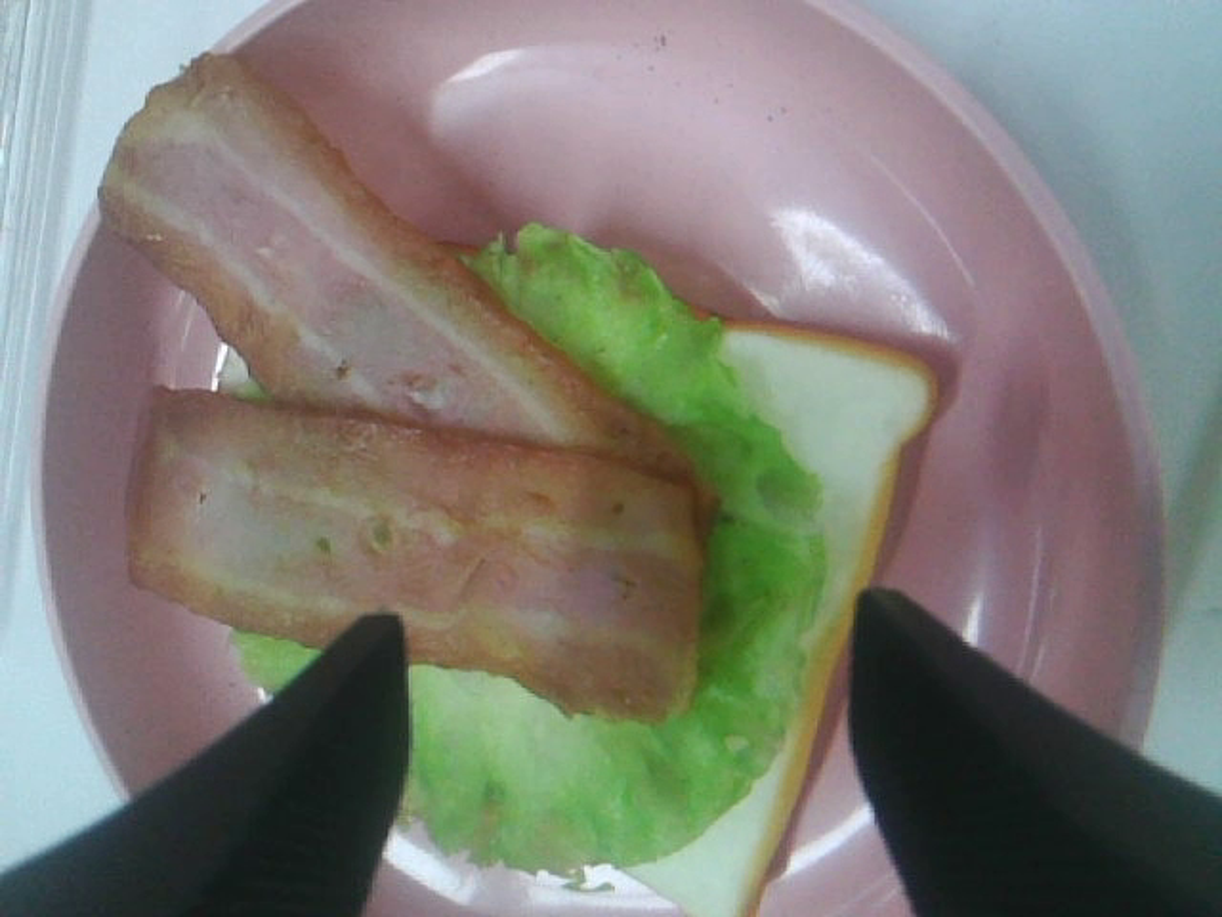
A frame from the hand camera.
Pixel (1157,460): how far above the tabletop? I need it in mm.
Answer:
0 millimetres
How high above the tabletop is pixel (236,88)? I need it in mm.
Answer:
34 millimetres
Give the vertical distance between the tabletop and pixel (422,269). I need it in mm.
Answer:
33 millimetres
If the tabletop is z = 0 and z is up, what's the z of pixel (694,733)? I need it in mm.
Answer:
31 millimetres
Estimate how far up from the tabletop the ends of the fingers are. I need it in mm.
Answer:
71 millimetres
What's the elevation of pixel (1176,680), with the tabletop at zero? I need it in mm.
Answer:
0 millimetres
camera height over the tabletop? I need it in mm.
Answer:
181 millimetres
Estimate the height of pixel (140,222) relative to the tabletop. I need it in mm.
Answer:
34 millimetres
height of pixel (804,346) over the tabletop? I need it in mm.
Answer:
23 millimetres
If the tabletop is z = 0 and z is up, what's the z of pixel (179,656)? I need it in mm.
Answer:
17 millimetres
